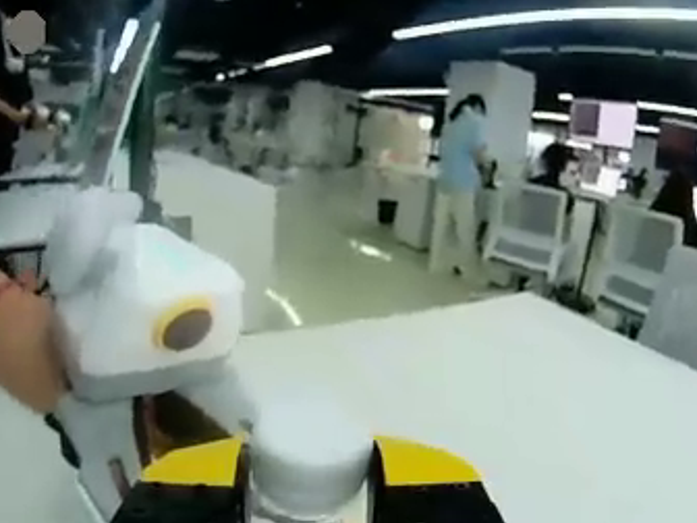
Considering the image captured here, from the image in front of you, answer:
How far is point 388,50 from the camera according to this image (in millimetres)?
5317

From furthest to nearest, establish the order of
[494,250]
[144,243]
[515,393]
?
[494,250]
[515,393]
[144,243]

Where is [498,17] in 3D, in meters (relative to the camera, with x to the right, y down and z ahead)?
(1.642, -2.498, 3.891)

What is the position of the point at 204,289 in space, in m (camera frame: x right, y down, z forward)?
(-0.051, 0.010, 0.151)

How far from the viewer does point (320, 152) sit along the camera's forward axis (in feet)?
18.29

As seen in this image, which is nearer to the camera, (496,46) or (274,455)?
(274,455)

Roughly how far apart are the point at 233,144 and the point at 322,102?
128.7 centimetres

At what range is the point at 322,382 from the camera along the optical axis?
492 millimetres

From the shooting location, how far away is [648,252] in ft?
6.04

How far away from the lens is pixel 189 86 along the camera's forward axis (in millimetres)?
4760

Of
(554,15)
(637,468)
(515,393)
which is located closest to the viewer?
(637,468)

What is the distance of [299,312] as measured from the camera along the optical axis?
8.629 ft

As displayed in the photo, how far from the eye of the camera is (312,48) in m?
5.13

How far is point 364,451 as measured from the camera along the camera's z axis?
0.11 m

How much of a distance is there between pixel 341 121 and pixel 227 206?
4.03 meters

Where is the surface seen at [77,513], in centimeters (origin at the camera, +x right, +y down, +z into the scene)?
(-19.3, 19.2, 23.9)

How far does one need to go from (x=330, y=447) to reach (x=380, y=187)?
5088 millimetres

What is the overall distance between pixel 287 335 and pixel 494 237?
2.44m

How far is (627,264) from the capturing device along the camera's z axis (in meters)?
1.95

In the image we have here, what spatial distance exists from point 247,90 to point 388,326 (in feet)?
16.68

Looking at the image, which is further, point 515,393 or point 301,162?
point 301,162

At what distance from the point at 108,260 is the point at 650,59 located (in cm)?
581.6

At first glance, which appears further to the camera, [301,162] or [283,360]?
[301,162]
